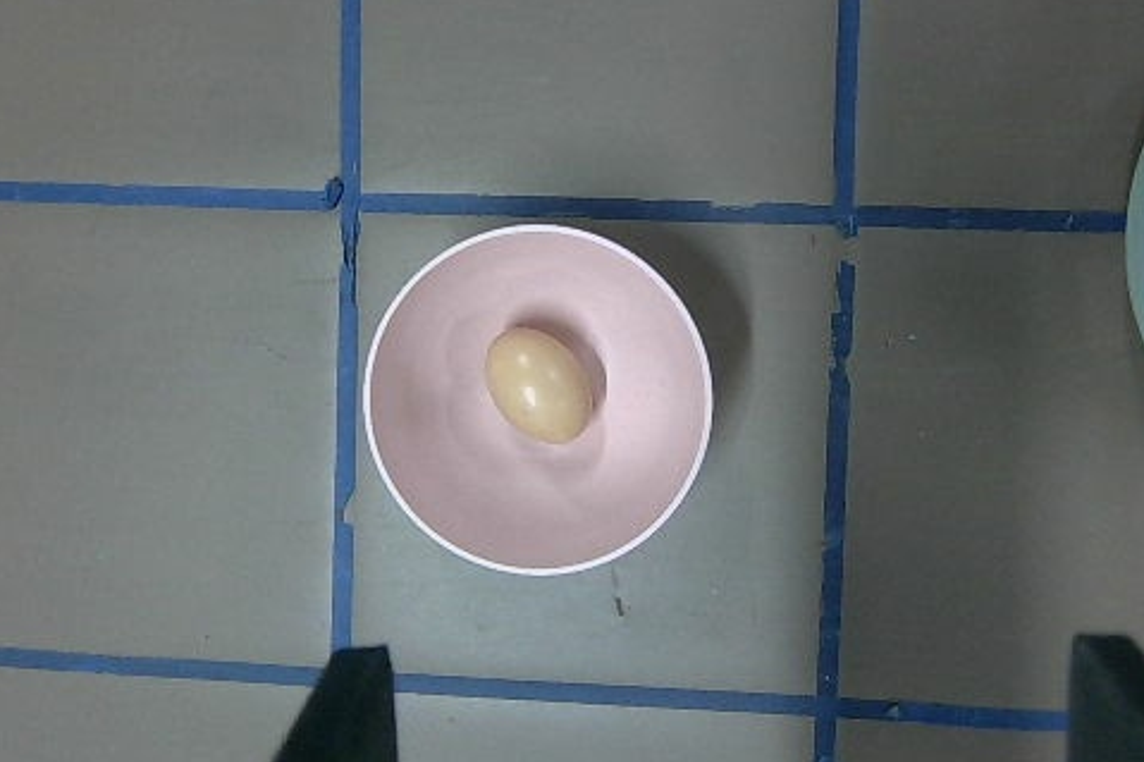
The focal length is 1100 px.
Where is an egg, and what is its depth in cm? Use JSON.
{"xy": [538, 381], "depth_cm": 50.0}
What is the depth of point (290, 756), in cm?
11.9
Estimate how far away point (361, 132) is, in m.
0.541
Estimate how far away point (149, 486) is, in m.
0.557
